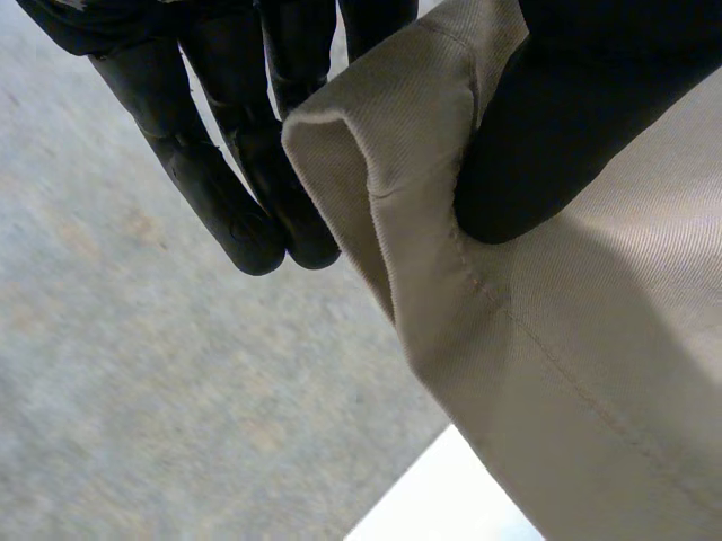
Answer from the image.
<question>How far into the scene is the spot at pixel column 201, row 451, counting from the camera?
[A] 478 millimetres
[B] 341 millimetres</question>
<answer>[A]</answer>
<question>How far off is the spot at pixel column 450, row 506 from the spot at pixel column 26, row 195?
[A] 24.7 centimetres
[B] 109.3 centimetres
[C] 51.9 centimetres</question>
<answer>[C]</answer>
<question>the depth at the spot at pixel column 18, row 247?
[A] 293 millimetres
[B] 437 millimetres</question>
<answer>[B]</answer>
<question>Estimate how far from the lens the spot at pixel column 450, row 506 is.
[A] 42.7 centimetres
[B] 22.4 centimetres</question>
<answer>[A]</answer>
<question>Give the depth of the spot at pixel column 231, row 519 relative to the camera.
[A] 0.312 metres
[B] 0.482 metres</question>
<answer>[B]</answer>
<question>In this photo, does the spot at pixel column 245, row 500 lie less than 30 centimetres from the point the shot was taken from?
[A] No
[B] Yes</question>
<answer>[A]</answer>
